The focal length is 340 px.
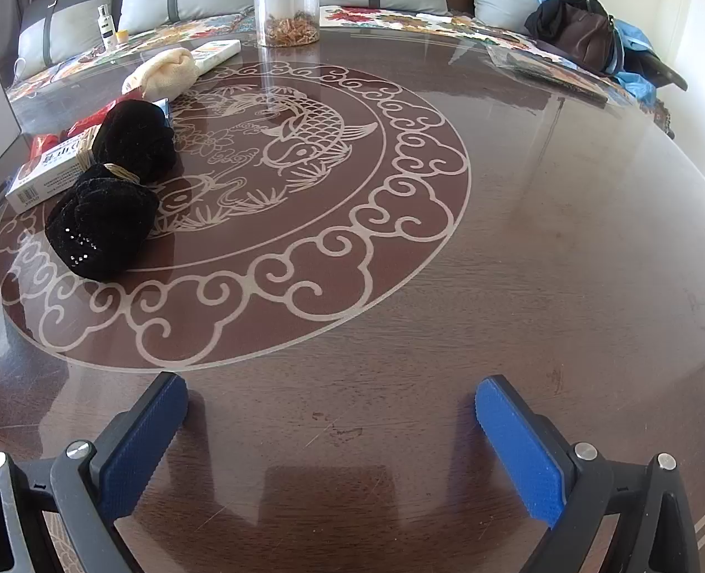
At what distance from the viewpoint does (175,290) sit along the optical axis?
0.135 m

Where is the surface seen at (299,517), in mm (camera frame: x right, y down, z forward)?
(-16, 73, 90)

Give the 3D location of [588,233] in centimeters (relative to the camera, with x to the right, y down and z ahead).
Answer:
(14.6, -3.2, 17.4)

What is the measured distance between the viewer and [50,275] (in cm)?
13.3

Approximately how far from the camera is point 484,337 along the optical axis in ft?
0.429

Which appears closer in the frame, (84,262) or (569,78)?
(84,262)

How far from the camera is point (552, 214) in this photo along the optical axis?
0.179 m

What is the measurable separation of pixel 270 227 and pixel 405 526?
0.453ft

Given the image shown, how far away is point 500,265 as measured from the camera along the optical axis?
6.03 inches

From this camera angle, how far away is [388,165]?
191mm

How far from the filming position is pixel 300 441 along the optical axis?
4.12 inches

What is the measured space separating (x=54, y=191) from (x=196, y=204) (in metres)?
0.129

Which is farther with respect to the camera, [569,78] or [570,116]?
[569,78]

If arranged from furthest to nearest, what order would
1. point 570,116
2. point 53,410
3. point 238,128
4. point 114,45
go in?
point 114,45 → point 570,116 → point 238,128 → point 53,410

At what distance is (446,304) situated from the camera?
0.139m

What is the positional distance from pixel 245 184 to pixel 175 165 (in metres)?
0.058

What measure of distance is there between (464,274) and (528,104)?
256mm
